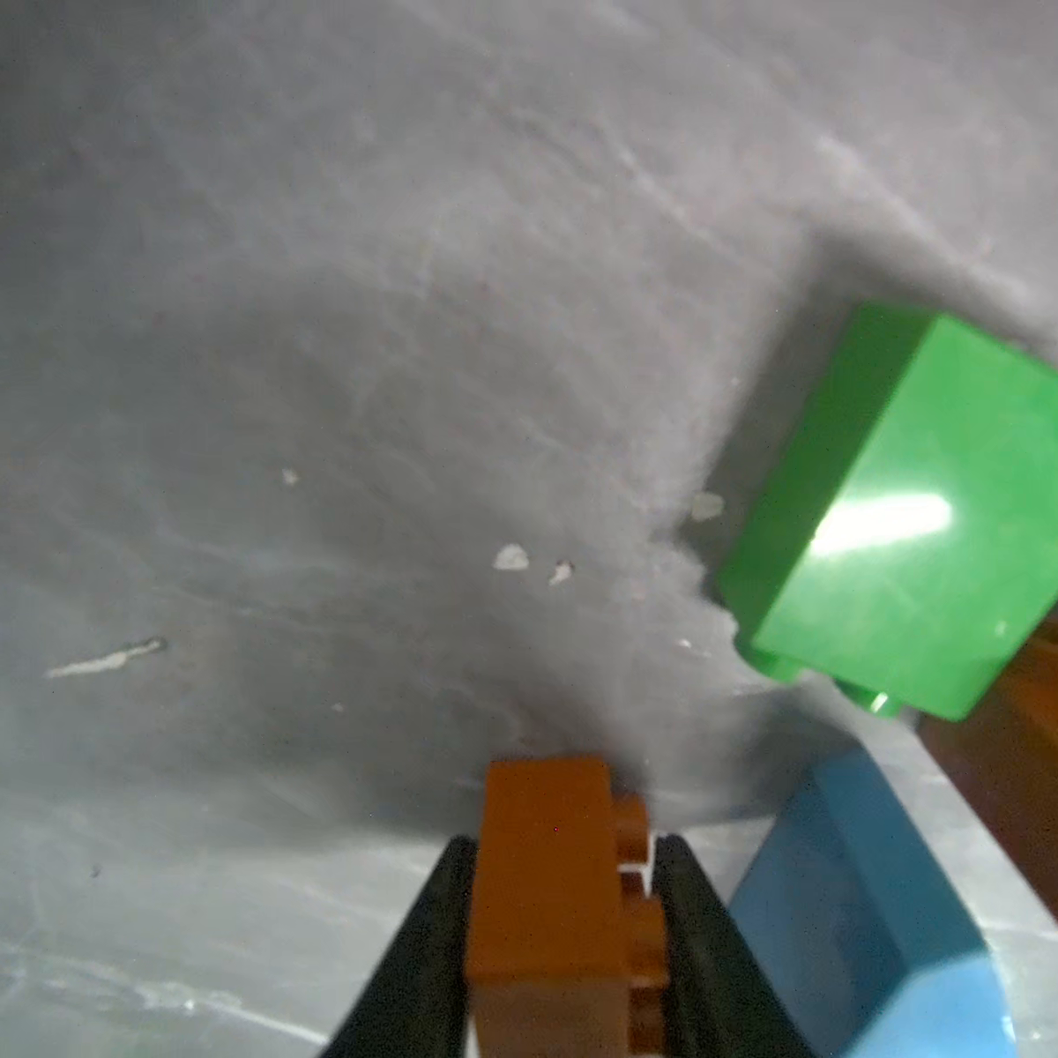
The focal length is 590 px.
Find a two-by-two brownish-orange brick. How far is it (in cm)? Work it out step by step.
Location: (564, 920)
Edges: (471, 908), (661, 908)
Size in pixels = 661 - 471 = 190 px
True size: about 2.3 cm
Depth = focal length * true size / size in pixels = 590 * 2.3 / 190 = 7.1 cm
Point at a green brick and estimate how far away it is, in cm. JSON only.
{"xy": [958, 475], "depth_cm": 6.2}
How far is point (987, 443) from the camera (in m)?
0.06
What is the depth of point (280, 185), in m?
0.06
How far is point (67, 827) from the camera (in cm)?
9.9
